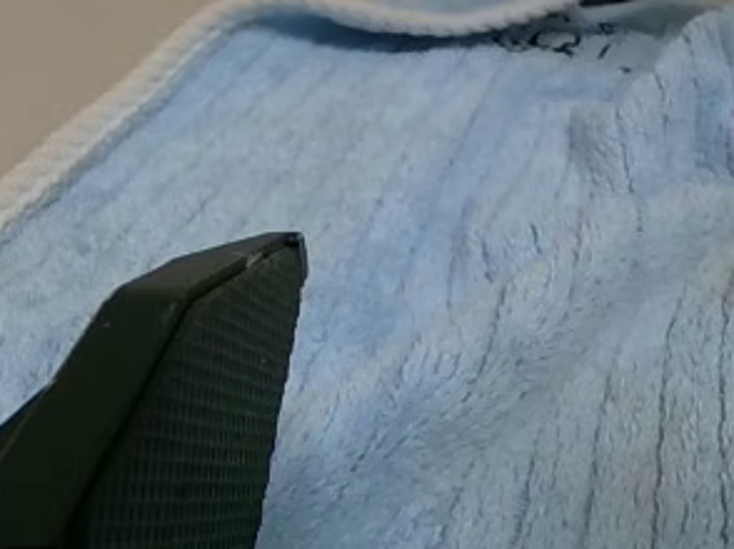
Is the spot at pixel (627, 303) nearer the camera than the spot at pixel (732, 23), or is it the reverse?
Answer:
The spot at pixel (627, 303).
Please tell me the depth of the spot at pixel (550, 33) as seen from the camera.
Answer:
~33.1 cm.
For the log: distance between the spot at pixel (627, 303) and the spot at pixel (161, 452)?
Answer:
~14.8 cm.
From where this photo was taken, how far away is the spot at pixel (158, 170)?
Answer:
~26.2 cm.
